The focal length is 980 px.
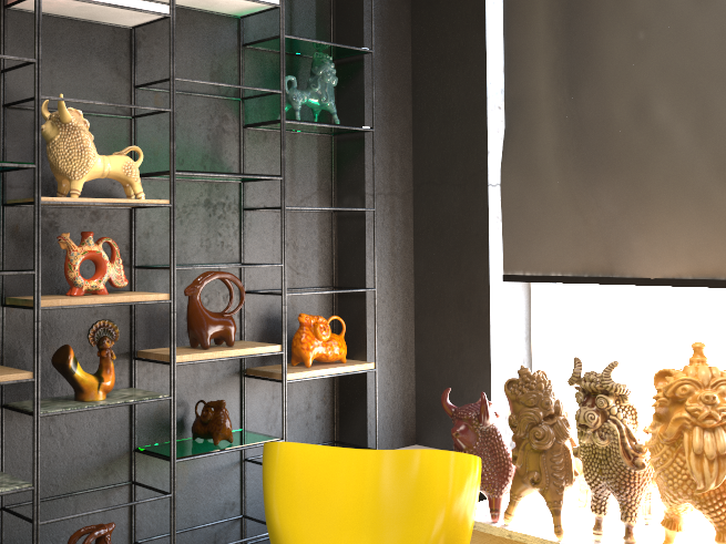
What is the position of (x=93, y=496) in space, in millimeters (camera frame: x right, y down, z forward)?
(-960, 799, 3569)

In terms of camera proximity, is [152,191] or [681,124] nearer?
[681,124]

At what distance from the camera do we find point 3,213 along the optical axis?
3298mm

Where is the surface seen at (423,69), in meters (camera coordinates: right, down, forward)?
(0.27, -0.91, 4.34)

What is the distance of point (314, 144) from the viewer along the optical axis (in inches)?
167

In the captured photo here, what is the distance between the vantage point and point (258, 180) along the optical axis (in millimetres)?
3883

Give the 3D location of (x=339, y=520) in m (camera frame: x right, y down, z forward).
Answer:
(-0.07, 0.70, 2.84)

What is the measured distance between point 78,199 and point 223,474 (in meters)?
1.33

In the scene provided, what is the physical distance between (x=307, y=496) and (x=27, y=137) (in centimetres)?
157

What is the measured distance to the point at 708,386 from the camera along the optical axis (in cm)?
272

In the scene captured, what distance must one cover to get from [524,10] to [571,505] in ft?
6.34

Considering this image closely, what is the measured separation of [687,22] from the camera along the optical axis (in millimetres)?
3410

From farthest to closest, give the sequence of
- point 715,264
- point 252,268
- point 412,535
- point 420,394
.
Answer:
1. point 420,394
2. point 252,268
3. point 715,264
4. point 412,535

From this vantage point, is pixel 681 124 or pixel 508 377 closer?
pixel 681 124

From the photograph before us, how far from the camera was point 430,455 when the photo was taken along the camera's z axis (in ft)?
9.06

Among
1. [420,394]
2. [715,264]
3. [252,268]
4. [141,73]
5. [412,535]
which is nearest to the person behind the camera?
[412,535]

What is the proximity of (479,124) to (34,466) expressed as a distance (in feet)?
7.20

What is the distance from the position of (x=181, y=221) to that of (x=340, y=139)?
2.92 ft

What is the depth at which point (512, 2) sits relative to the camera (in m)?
3.98

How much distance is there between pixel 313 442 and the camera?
427 cm

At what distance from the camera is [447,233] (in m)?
4.27

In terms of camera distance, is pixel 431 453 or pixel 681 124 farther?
pixel 681 124

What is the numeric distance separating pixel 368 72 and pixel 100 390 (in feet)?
5.84
